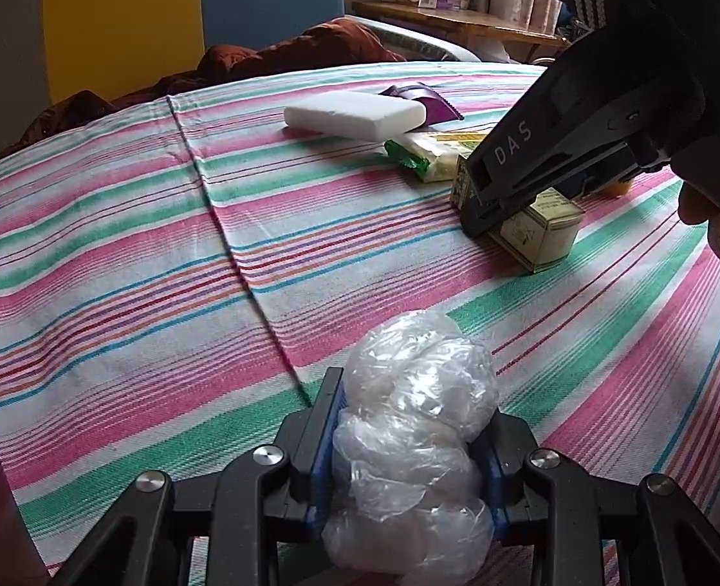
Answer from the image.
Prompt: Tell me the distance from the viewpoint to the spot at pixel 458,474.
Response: It's about 78 millimetres away.

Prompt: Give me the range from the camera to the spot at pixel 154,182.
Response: It's roughly 222 millimetres from the lens.

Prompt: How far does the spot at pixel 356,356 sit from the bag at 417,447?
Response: Approximately 33 millimetres.

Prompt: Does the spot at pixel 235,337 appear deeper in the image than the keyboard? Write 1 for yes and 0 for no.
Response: I can't tell, because I don't see any keyboard.

